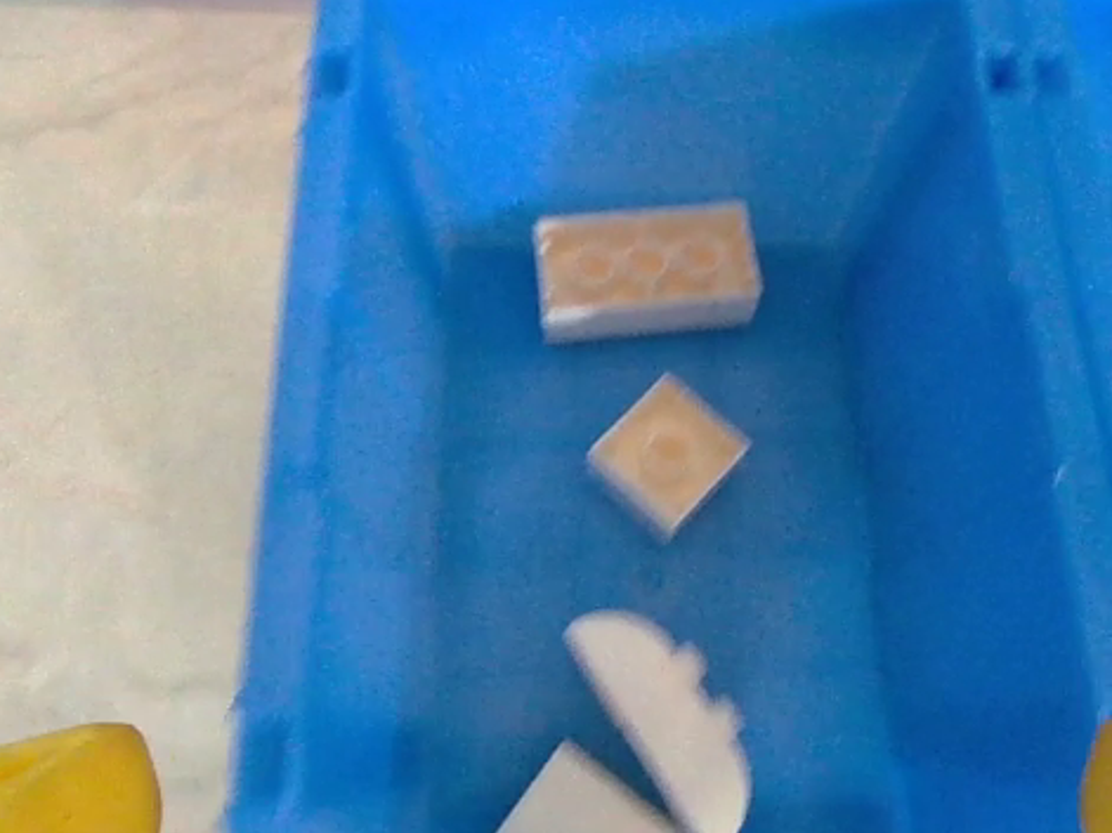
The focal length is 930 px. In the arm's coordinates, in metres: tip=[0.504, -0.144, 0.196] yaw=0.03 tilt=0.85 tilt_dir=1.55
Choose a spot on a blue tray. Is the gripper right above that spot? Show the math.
Blue tray: at (931, 581)
Going straight down, the gripper lands at: (581, 796)
Error right in the image ≈ 0.082 m
Error up in the image ≈ 0.048 m
Image right, in the arm's axes = (cos(yaw), sin(yaw)) = (cos(0.03), sin(0.03)) = (1.000, 0.030)
Image up, in the arm's axes = (-sin(yaw), cos(yaw)) = (-0.030, 1.000)
Move = error right · image right + error up · image up = 0.082 · (1.000, 0.030) + 0.048 · (-0.030, 1.000) = (0.081, 0.050) m
Goal = tip + move = (0.504, -0.144) + (0.081, 0.050) = (0.585, -0.094) m
Distance to move = √(0.081² + 0.050²) = 0.095 m
Lined up (within 0.02 m)? 0.095 ≥ 0.02, so no
